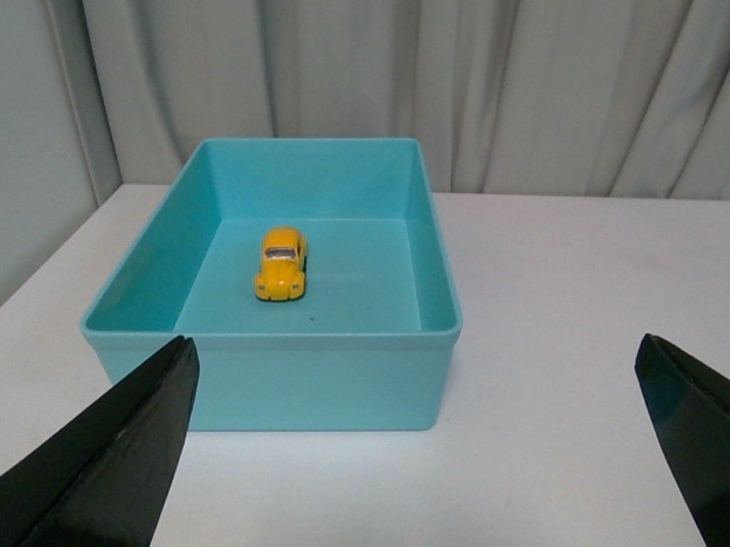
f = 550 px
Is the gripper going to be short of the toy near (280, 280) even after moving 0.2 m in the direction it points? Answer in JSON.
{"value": true}

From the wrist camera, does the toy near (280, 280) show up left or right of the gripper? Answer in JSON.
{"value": "left"}

